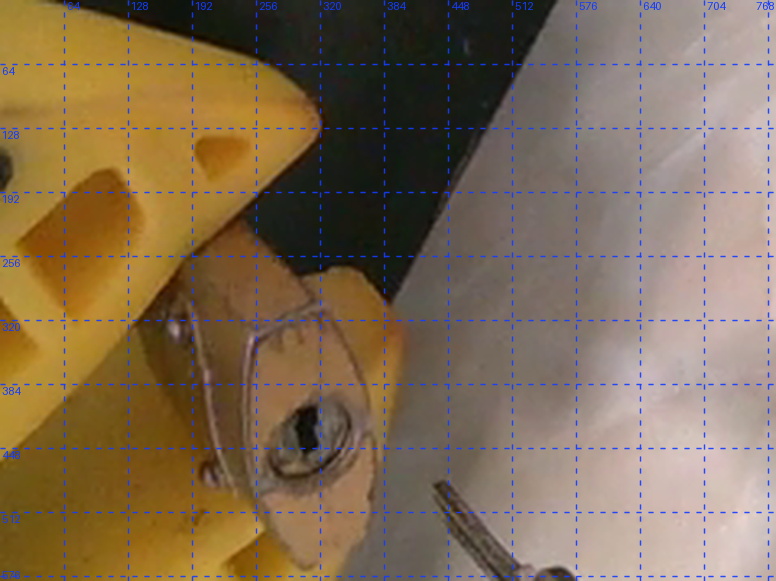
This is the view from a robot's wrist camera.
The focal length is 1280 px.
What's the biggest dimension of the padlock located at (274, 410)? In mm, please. 33 millimeters
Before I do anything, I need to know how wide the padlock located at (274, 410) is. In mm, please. 15 millimeters
